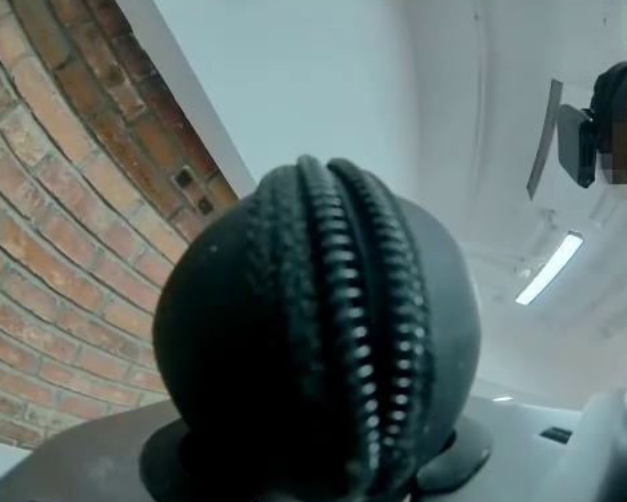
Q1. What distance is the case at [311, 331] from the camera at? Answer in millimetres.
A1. 60

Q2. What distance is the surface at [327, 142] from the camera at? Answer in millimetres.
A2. 512

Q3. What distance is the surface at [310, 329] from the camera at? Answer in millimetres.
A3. 61

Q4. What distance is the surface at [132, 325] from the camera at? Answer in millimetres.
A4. 311

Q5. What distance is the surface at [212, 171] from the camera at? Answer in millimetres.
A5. 421

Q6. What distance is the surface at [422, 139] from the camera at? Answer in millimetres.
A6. 1553

